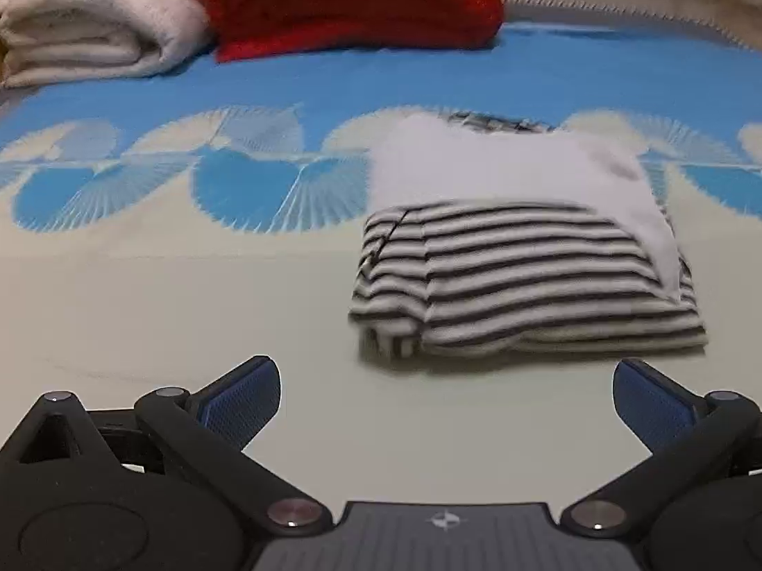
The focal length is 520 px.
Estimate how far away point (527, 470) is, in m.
0.297
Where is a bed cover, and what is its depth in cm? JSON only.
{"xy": [115, 241], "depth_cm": 46.1}
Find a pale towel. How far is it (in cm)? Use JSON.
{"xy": [80, 28], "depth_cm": 81.2}
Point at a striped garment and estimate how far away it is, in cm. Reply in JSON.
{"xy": [462, 279], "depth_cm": 35.4}
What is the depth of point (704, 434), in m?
0.079
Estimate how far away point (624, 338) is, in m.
0.371
